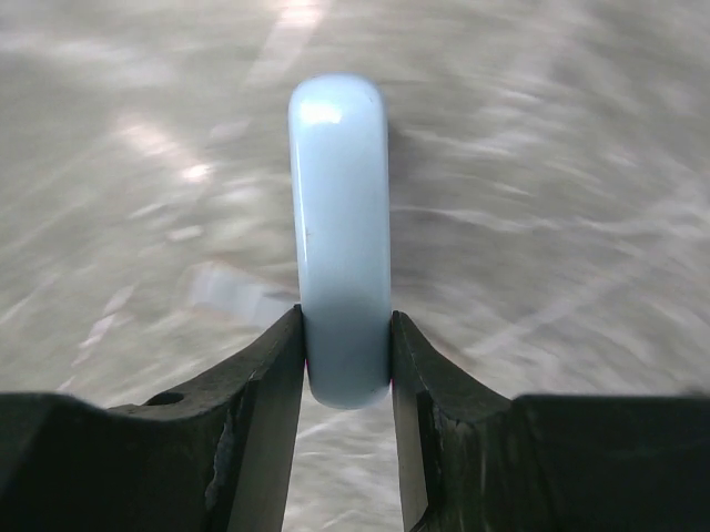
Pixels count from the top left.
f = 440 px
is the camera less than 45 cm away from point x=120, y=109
Yes

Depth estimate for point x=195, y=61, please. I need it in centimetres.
18.3 cm

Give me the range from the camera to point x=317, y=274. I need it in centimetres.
13.0 cm

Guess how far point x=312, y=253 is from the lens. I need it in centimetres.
12.9 cm

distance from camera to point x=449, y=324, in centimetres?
24.3 cm

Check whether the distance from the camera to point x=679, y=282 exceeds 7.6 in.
Yes

